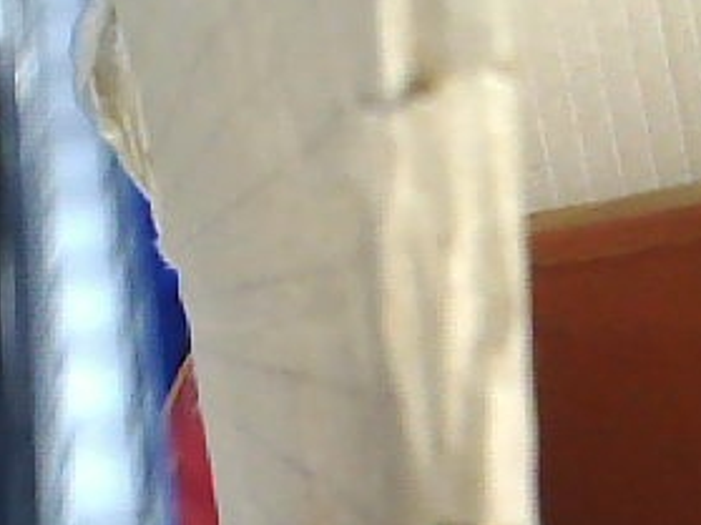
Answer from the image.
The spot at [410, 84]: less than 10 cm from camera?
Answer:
Yes
